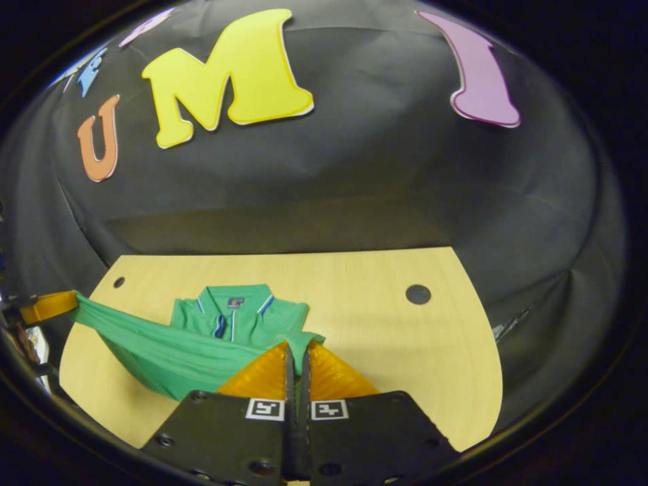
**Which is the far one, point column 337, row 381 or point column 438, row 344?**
It would be point column 438, row 344.

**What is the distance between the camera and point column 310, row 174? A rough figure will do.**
Close to 37 cm.

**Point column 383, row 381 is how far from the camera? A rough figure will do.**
26 cm from the camera.

